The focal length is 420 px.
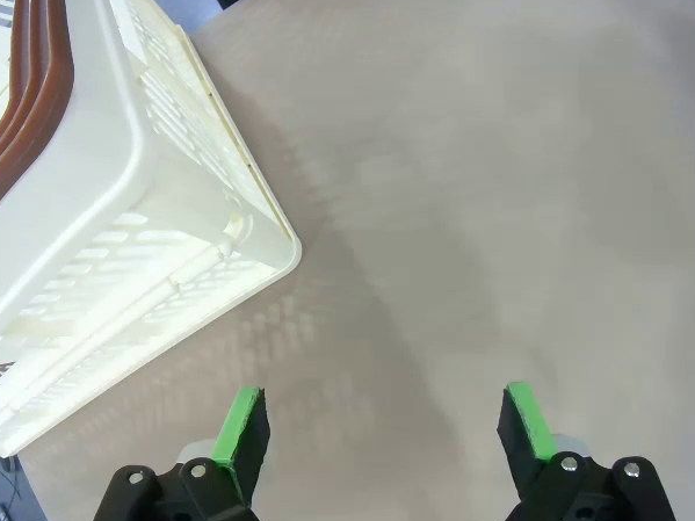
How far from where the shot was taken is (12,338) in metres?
0.14

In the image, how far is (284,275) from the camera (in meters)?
0.27

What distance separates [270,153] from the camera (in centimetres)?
28.4

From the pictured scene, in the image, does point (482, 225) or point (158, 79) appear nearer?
point (158, 79)

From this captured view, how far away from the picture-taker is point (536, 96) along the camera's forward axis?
0.26 meters

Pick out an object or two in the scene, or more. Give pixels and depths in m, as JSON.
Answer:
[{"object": "table", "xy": [505, 221], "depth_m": 0.247}]

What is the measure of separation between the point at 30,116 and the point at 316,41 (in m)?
0.27

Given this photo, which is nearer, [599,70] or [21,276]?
[21,276]

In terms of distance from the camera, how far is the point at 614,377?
0.715ft

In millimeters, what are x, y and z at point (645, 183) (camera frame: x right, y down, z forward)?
(201, -54, 232)

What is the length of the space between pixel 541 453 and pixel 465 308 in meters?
0.15

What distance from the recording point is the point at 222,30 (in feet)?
1.03

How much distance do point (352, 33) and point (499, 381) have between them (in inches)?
10.49

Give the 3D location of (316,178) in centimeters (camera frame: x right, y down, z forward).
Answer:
(-2.1, -5.5, 27.5)

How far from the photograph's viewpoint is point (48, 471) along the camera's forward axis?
283 mm

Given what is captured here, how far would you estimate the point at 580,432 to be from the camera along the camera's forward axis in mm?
217

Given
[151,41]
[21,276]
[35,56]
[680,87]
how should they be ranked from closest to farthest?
[35,56]
[21,276]
[151,41]
[680,87]

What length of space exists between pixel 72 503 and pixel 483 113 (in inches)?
18.20
